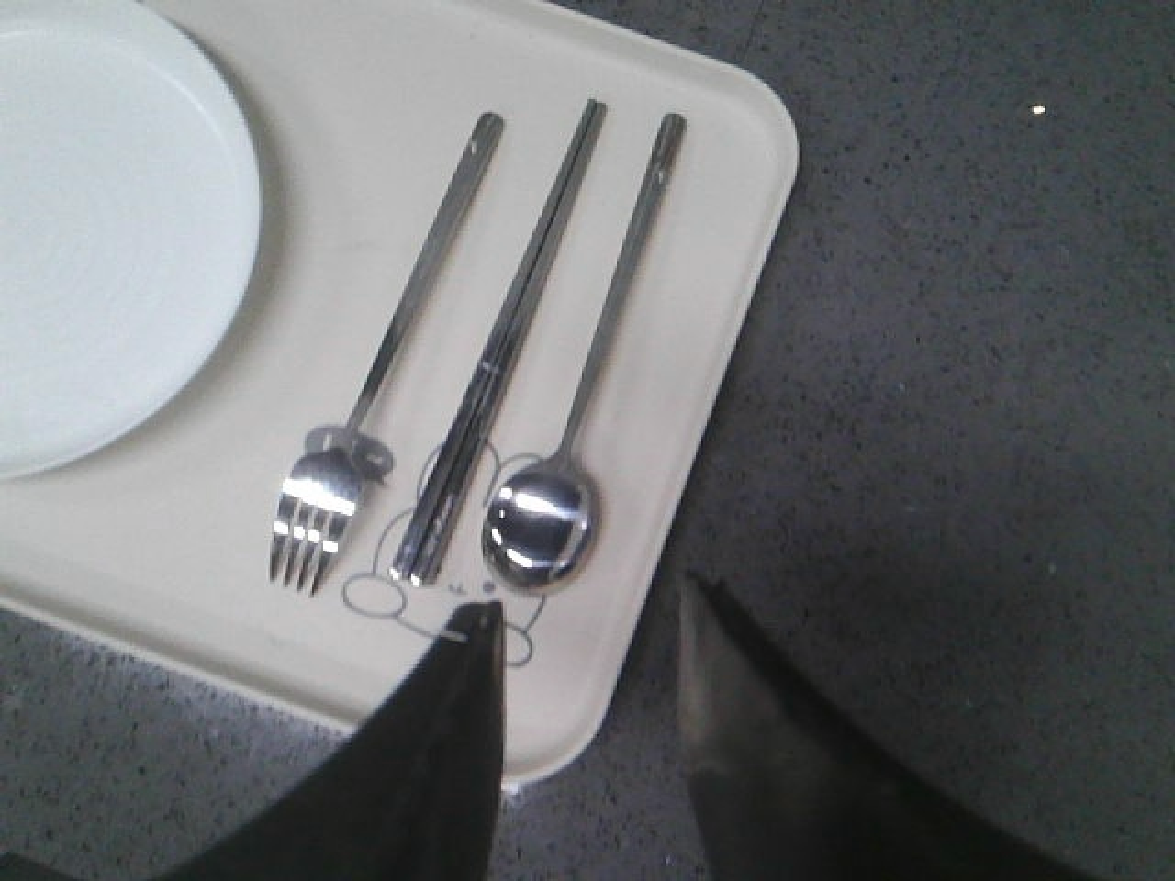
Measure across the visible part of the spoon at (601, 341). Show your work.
Physical size ≈ 18.2 cm
Opposite edges: (519, 587), (677, 114)
Apparent size = √((677 − 519)² + (587 − 114)²) = 499 px
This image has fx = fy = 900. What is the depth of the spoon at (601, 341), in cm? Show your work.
Depth = focal length × physical size ÷ apparent size = 900 × 18.2 ÷ 499 = 32.8 cm
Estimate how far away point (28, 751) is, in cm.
29.8
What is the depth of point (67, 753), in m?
0.298
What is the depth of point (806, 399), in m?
0.325
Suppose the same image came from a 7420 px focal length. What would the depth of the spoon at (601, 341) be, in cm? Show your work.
Depth = focal length × physical size ÷ apparent size = 7420 × 18.2 ÷ 499 = 270.6 cm
